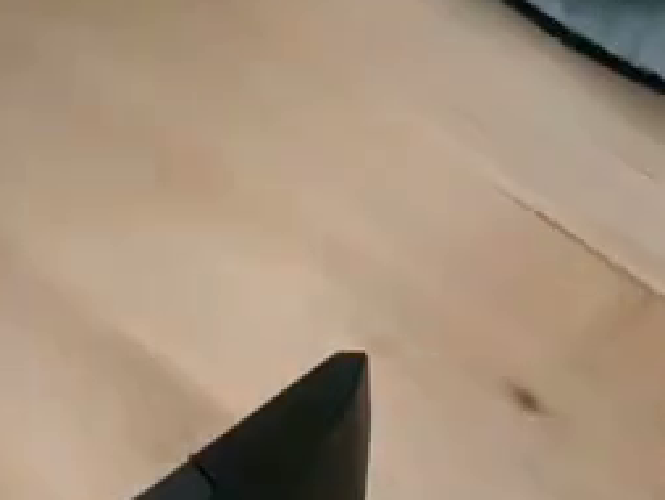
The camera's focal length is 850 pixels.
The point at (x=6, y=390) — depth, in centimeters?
24 cm
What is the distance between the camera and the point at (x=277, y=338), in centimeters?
22 cm
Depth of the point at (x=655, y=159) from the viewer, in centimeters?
20 cm
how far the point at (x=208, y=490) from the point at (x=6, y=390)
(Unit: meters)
0.18 m
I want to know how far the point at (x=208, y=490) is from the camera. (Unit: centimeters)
7 cm
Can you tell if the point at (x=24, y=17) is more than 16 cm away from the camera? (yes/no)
yes
